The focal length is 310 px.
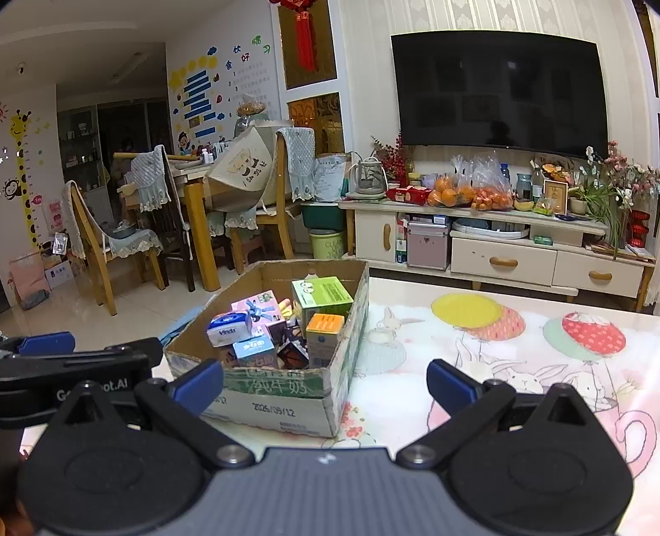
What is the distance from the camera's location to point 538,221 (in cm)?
121.5

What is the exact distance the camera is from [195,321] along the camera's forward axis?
1.275 ft

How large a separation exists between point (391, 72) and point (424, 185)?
73.2 centimetres

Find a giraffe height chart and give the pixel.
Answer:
(22, 170)

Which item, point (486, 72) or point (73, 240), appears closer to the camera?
point (486, 72)

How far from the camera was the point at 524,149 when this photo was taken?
132.8cm

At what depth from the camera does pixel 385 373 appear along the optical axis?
0.412m

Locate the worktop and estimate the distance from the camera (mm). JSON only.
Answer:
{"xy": [517, 330], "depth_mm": 460}

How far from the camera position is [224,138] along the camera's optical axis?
2.355 m

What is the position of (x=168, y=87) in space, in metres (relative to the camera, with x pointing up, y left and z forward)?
(1.851, 1.609, 2.479)

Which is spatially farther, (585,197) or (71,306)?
(71,306)

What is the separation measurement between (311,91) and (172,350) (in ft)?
6.427

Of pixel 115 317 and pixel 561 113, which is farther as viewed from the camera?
pixel 115 317

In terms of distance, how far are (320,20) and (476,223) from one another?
1624 millimetres

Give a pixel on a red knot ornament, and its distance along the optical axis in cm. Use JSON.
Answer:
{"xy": [303, 30], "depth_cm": 163.0}

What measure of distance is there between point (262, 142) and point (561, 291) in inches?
66.87

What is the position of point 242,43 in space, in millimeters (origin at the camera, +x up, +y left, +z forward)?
(1791, 681, 1938)

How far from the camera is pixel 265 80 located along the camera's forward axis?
6.484ft

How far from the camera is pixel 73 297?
2003 millimetres

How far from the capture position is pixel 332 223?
6.011 feet
